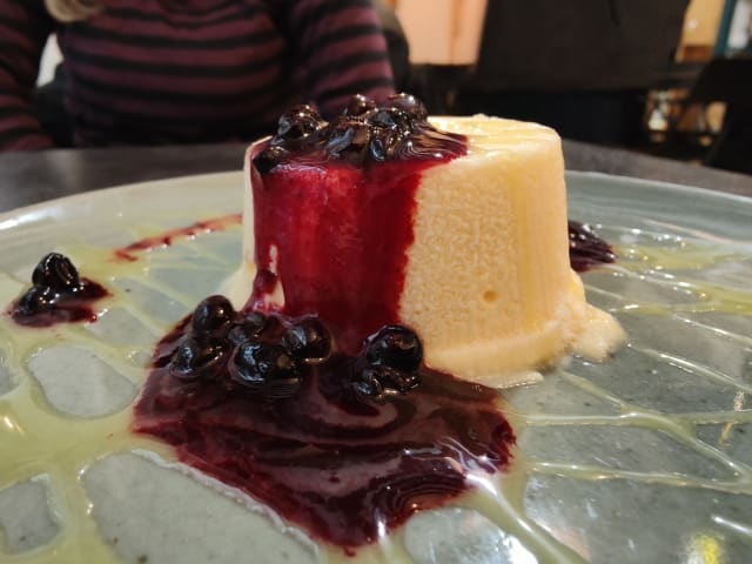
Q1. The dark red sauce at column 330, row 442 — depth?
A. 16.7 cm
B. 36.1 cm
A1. A

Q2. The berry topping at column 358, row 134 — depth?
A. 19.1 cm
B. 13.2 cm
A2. A

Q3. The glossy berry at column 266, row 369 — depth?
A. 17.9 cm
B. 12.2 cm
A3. A

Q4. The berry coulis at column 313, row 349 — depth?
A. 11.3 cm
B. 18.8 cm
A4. B

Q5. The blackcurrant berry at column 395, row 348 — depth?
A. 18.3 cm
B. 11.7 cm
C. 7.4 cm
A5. A

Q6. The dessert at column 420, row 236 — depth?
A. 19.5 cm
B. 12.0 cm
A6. A

